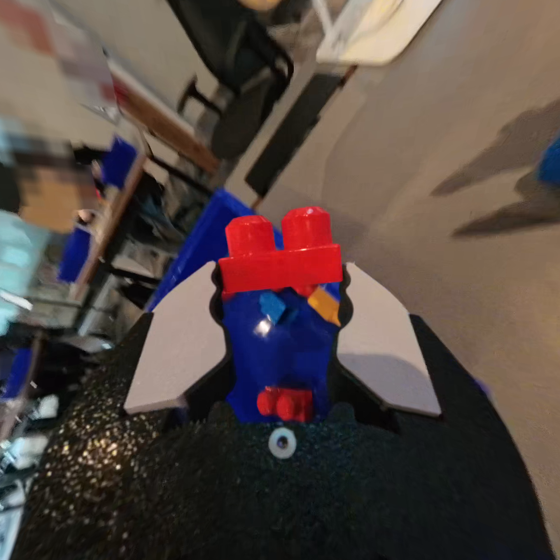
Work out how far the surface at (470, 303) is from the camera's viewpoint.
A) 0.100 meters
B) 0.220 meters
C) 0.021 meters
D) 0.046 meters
B
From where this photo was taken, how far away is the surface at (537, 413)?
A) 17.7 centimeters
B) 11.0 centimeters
A
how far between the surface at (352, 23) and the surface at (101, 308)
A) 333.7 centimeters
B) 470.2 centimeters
B
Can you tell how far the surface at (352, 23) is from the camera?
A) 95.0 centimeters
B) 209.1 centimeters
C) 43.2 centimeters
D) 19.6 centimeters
C
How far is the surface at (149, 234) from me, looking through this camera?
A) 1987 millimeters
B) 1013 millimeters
A
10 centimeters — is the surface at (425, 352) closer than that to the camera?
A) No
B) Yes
B
